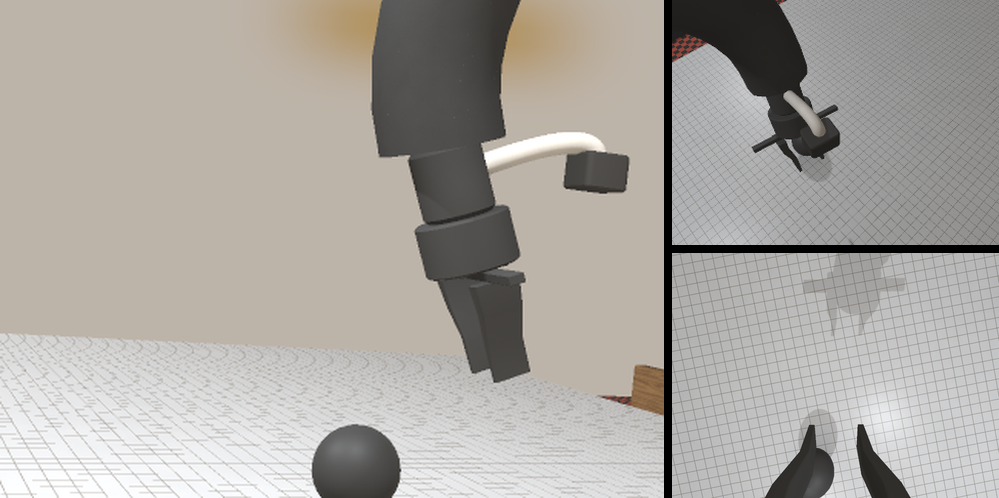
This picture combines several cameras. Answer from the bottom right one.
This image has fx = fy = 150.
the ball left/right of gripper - left
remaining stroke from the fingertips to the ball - 22 mm
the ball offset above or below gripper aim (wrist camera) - 81 mm down
